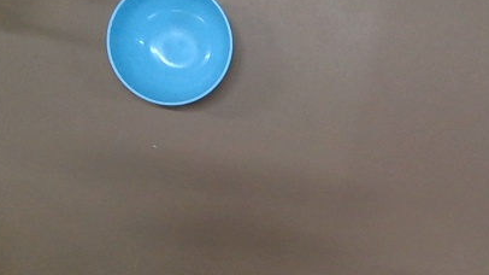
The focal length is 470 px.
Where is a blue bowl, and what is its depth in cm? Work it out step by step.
Pixel: (170, 42)
Edges: (106, 43), (233, 43)
Apparent span = 233 − 106 = 127 px
Real span ≈ 13.5 cm
Depth = focal length × real span ÷ apparent span = 470 × 13.5 ÷ 127 = 50.0 cm
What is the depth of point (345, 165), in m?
0.584
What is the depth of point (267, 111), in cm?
57.0
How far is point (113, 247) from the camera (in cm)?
57.4
